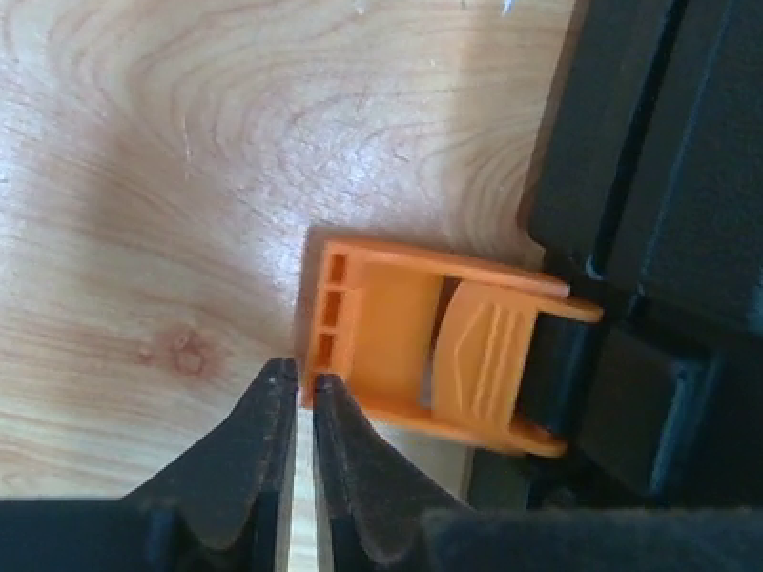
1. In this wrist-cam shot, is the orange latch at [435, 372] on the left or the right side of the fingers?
Right for the orange latch at [435, 372].
